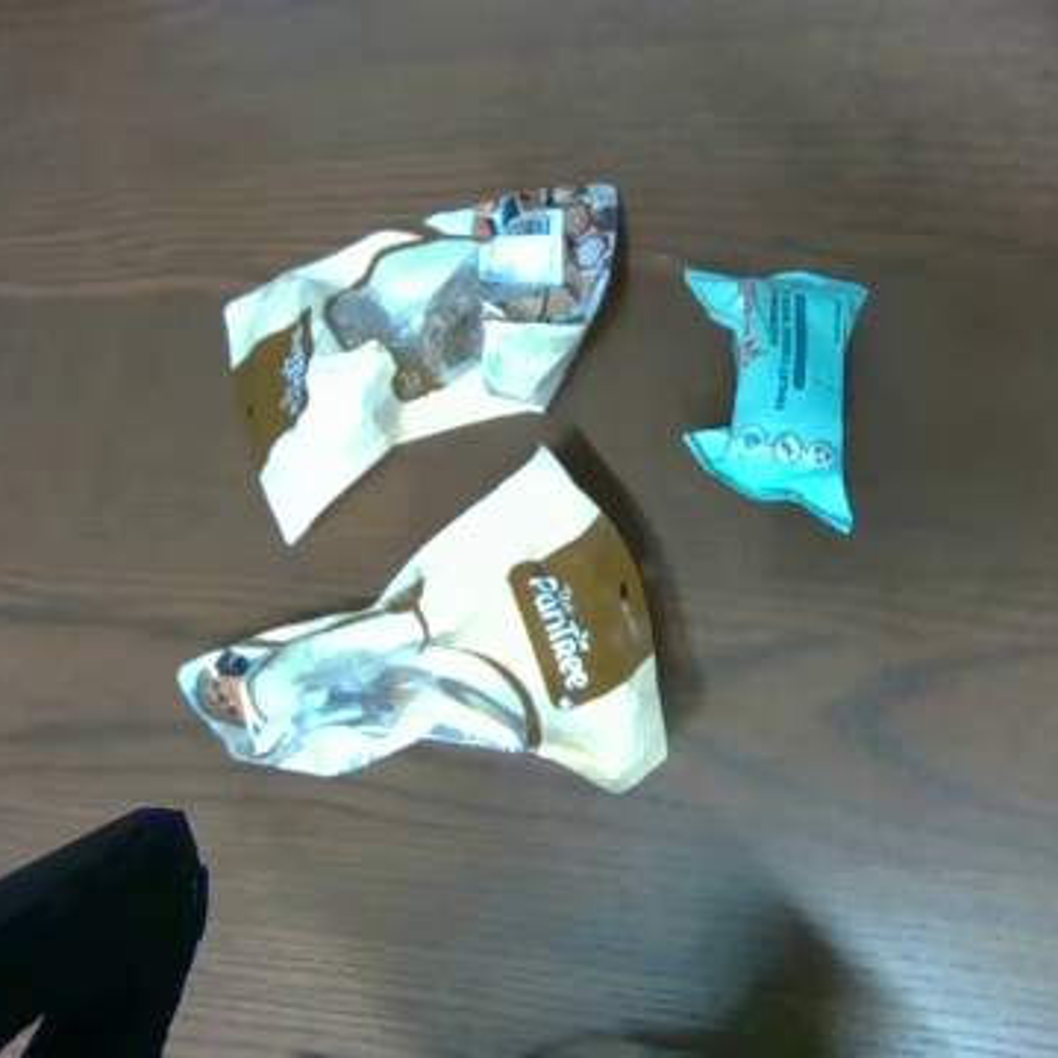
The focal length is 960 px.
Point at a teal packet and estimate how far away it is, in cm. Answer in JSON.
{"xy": [777, 454], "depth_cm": 40.4}
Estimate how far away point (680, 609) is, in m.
0.44
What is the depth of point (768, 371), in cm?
41.3
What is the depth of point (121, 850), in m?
0.09
